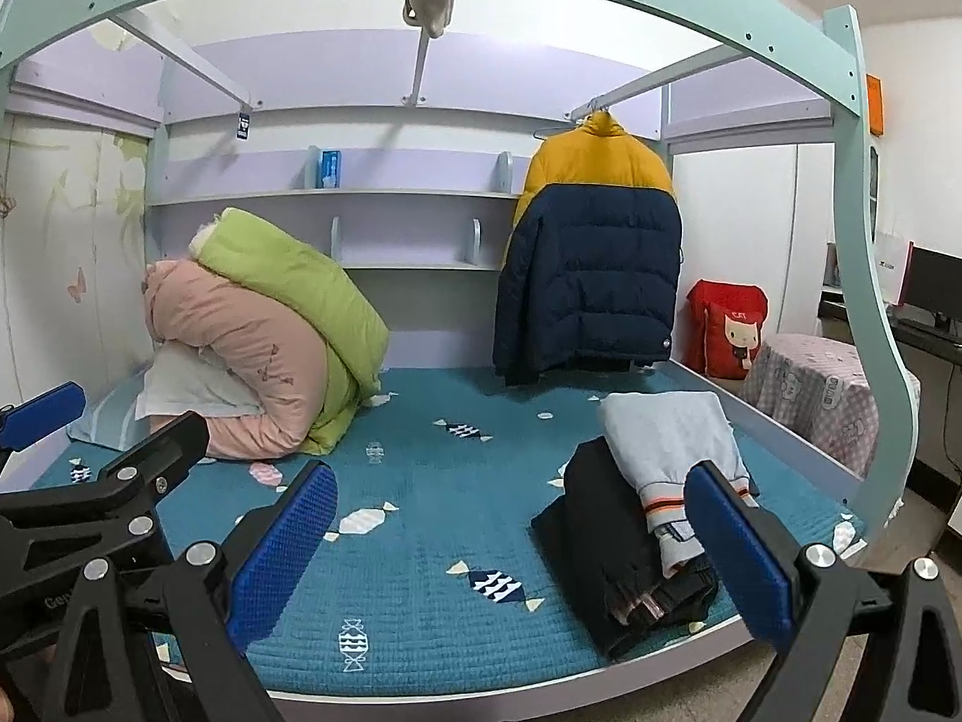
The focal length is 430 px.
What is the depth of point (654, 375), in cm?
154.3
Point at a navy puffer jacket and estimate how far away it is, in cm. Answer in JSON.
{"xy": [591, 270], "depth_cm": 124.5}
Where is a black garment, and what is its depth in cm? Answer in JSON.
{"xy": [599, 547], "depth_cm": 52.7}
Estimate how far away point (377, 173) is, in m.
1.304
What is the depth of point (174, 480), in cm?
9.9
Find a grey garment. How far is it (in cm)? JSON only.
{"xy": [657, 436], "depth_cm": 58.7}
